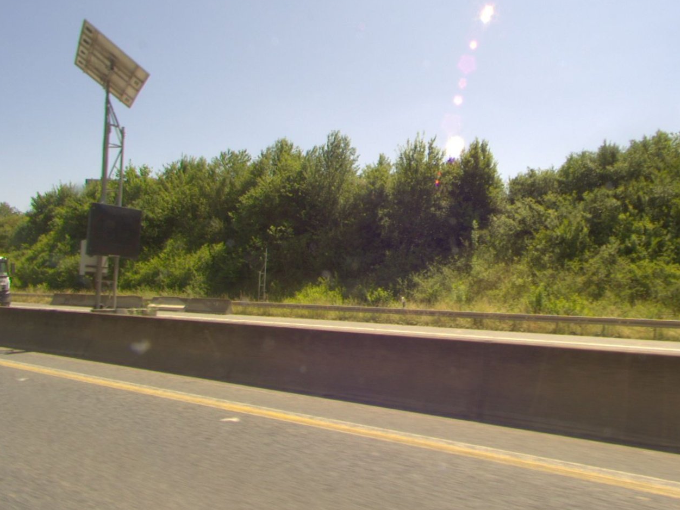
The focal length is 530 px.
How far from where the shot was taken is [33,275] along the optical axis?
201 ft

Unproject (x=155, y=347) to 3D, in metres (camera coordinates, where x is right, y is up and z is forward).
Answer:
(-3.08, -1.50, 9.45)

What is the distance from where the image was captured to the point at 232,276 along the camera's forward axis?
144 feet

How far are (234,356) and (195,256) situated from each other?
4117 cm

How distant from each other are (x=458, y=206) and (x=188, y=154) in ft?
102

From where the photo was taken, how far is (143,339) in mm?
9709

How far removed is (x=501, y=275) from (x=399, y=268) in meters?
7.44

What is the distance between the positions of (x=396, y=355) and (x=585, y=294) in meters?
23.3

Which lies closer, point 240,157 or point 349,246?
point 349,246

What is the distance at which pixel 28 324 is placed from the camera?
12.4 m

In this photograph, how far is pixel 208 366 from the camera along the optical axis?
8.41 metres

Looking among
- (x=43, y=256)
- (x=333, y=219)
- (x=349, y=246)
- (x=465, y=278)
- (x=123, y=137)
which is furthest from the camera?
(x=43, y=256)

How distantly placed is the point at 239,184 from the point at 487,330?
34615 millimetres

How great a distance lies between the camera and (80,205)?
64179 millimetres

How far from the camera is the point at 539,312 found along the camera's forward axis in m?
25.0

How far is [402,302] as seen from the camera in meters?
31.8

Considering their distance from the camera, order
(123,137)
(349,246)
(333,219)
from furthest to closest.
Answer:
(333,219) > (349,246) > (123,137)

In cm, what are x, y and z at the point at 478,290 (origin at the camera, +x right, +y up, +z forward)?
(810, -200, 3046)

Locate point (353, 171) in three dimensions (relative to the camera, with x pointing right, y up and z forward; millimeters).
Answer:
(1074, 6118, 41127)

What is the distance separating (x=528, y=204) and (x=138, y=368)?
31.2 meters

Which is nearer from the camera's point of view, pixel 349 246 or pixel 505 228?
pixel 505 228

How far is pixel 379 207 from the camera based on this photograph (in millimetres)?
38661

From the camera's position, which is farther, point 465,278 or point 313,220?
point 313,220
